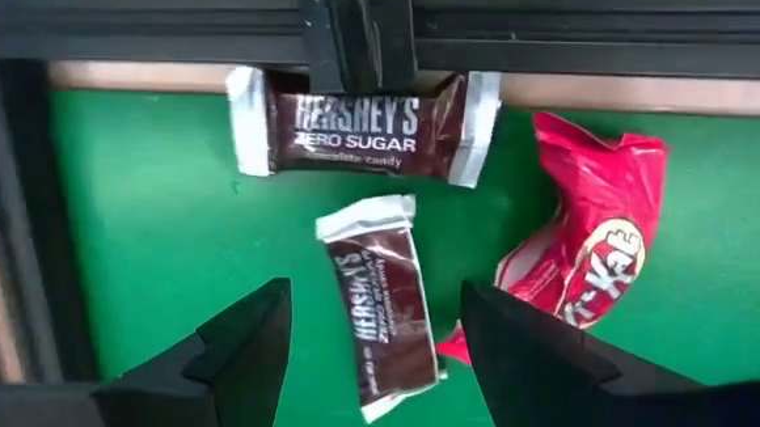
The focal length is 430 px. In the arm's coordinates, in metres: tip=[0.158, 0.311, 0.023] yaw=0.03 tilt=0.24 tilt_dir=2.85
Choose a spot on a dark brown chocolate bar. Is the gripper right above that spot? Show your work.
Dark brown chocolate bar: pixel (364, 233)
Where the gripper would land: (391, 274)
Gap right in the picture: about -0.009 m
Gap up in the picture: about 0.011 m
Picture right, in the arm's axes = (cos(yaw), sin(yaw)) = (cos(0.03), sin(0.03)) = (1.000, 0.030)
Picture up, in the arm's axes = (-sin(yaw), cos(yaw)) = (-0.030, 1.000)
Move = gap right * picture right + gap up * picture up = -0.009 * (1.000, 0.030) + 0.011 * (-0.030, 1.000) = (-0.009, 0.011) m
Goal = tip + move = (0.158, 0.311) + (-0.009, 0.011) = (0.149, 0.322) m
Distance to move = sqrt((-0.009)^2 + 0.011^2) = 0.014 m
Lined up (within 0.02 m)? 0.014 < 0.02, so yes
